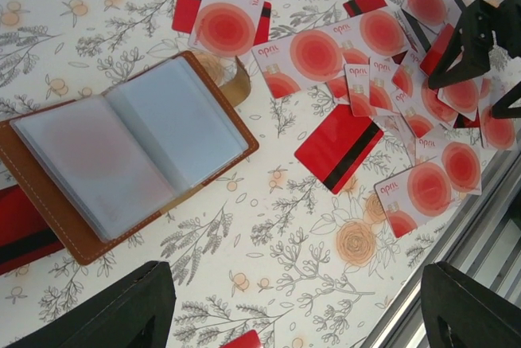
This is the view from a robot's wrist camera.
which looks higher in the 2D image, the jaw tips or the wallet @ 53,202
the wallet @ 53,202
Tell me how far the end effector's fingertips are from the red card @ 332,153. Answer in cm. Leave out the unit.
23.0
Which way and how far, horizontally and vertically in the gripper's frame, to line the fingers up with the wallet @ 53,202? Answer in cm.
left by 14.9, down by 4.2
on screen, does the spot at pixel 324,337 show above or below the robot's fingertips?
below
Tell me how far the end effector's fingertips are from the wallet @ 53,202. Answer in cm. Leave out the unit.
18.6
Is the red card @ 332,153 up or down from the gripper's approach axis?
down
